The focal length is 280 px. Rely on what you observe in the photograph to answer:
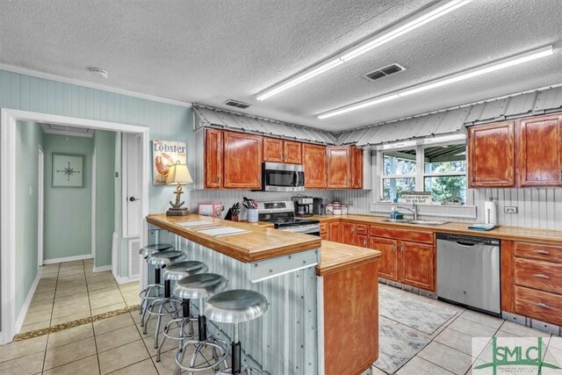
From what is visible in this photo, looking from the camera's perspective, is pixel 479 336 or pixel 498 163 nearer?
pixel 479 336

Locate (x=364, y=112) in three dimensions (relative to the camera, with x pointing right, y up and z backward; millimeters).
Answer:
(1278, 1137, -4215)

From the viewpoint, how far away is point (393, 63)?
257 centimetres

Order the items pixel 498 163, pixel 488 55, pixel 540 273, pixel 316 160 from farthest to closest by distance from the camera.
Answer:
pixel 316 160 → pixel 498 163 → pixel 540 273 → pixel 488 55

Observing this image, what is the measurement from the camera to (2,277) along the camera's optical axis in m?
2.64

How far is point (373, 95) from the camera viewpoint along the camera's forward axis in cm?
344

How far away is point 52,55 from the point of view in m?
2.47

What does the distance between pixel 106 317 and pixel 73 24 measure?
115 inches

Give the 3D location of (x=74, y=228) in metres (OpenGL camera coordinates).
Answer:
(-4.13, -0.83, -5.53)

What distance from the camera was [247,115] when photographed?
14.2 ft

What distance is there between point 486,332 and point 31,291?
5527 mm

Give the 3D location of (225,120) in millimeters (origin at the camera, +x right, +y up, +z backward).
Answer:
(-790, 946, -3920)

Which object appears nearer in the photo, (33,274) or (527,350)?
(527,350)

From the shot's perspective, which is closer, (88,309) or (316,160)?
(88,309)

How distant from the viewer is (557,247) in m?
2.78

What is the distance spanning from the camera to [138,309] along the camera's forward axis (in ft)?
11.0

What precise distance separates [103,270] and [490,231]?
5905 millimetres

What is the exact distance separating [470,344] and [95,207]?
5.73 metres

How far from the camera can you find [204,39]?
2197mm

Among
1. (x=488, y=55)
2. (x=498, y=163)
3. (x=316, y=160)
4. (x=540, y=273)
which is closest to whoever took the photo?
(x=488, y=55)

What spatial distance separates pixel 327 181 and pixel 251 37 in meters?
3.41

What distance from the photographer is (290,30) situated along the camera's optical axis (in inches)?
81.5

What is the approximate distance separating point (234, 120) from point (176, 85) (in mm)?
1031
